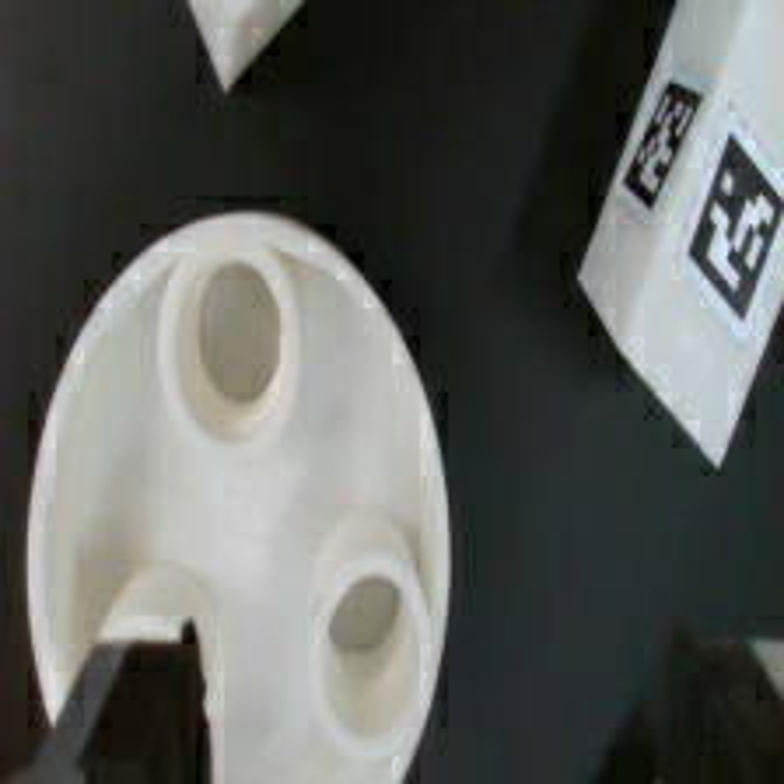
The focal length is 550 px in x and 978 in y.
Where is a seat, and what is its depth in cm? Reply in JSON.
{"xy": [229, 491], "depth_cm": 15.3}
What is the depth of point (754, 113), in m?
0.140
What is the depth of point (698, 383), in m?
0.145
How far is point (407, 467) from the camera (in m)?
0.159
